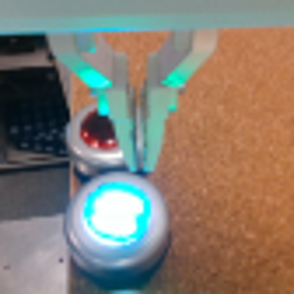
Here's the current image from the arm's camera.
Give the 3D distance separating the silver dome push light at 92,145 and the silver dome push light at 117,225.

6.9 cm

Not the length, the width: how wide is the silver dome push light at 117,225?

About 6.1 cm across.

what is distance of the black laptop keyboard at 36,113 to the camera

About 188.5 cm from the camera.

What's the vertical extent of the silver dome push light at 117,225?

I'd say 4.5 cm.

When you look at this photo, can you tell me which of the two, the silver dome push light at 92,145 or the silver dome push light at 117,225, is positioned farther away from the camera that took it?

That's the silver dome push light at 92,145.

